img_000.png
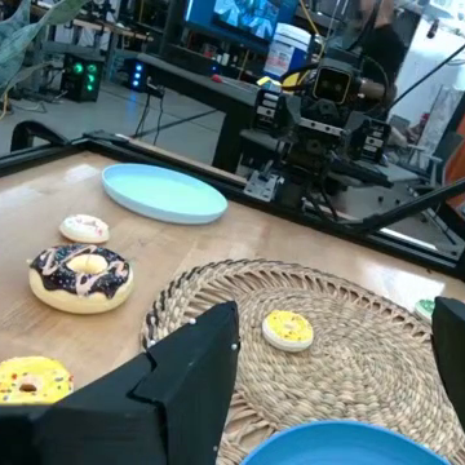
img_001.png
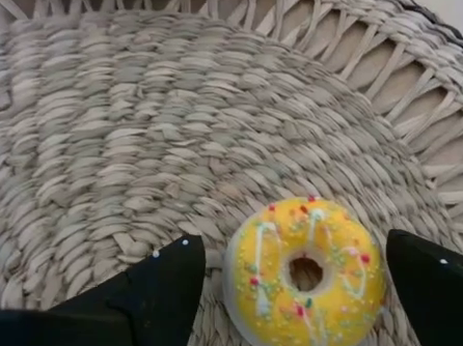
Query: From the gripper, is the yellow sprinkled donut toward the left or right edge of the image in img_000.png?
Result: Left.
